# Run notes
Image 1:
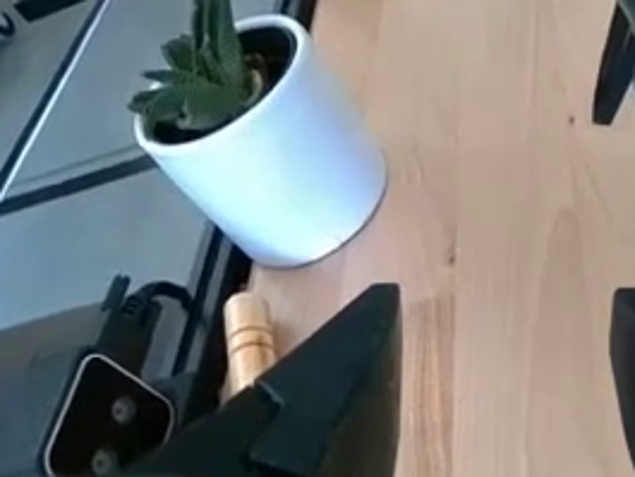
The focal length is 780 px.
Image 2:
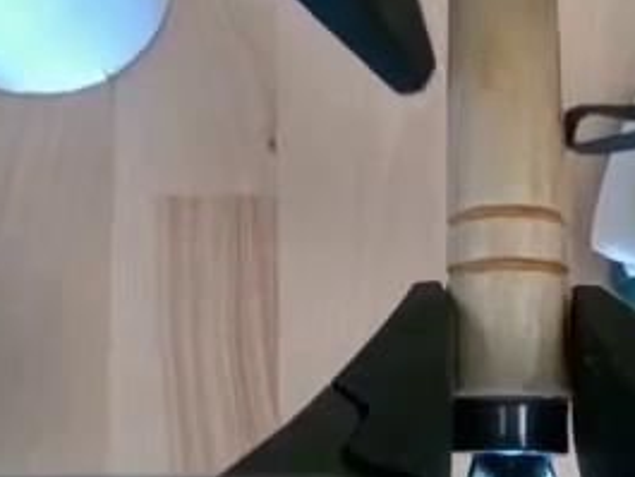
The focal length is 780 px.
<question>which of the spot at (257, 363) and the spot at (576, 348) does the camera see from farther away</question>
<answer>The spot at (257, 363)</answer>
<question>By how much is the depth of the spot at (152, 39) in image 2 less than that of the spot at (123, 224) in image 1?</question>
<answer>1.712 metres</answer>
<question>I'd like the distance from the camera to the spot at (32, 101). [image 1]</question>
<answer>2.703 metres</answer>
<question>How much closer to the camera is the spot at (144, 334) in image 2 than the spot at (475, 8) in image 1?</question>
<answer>0.149 metres</answer>
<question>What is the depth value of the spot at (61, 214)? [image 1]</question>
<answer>2.127 metres</answer>
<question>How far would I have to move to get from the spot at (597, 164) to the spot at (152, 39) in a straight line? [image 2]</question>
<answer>0.144 metres</answer>
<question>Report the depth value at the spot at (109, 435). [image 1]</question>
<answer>0.261 metres</answer>
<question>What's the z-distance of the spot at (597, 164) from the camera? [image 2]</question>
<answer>0.241 metres</answer>
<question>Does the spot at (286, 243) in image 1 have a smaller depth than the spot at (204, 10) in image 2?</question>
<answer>No</answer>
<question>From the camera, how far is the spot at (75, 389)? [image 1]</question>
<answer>0.256 metres</answer>
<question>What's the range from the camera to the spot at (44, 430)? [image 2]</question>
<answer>0.224 metres</answer>
